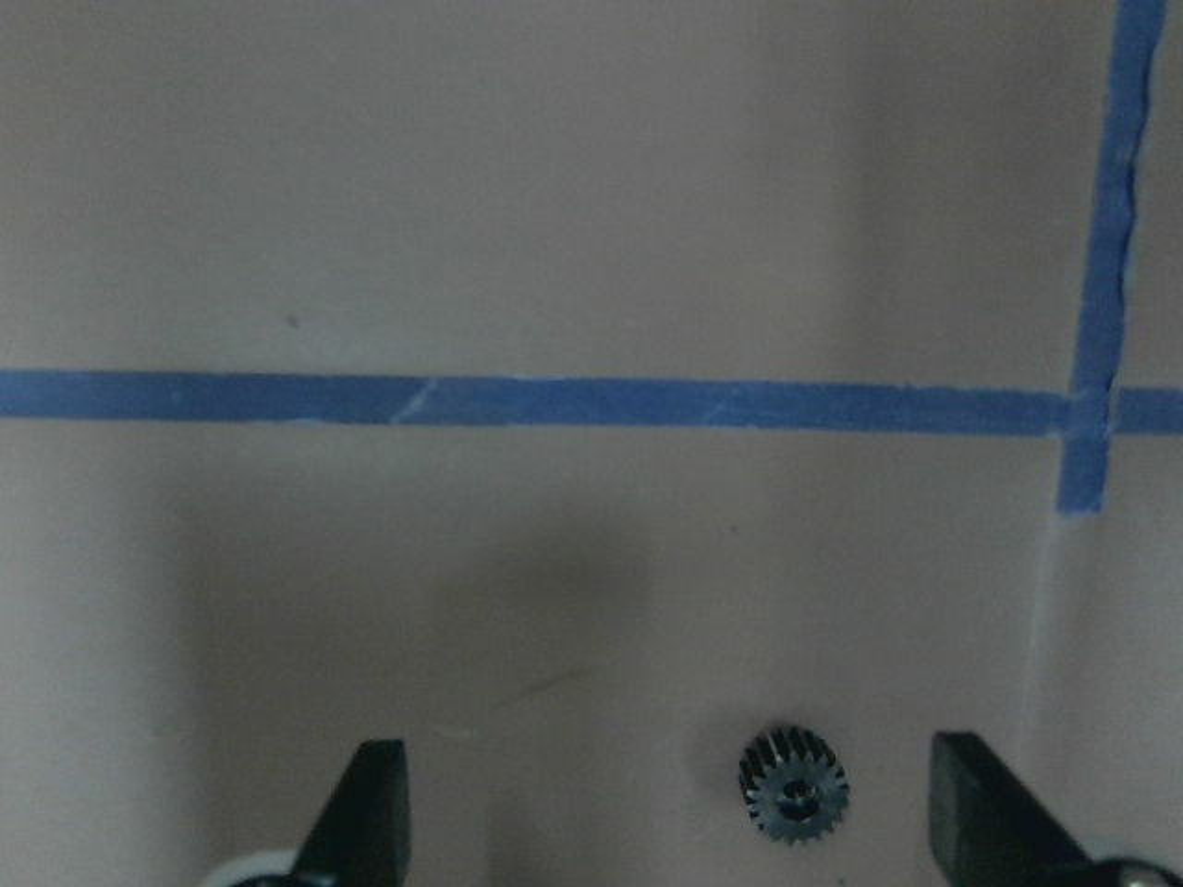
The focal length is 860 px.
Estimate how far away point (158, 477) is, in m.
0.171
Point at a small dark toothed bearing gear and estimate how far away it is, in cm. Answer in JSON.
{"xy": [795, 786], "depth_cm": 18.3}
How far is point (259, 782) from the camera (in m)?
0.183
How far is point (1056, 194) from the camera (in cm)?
17.0
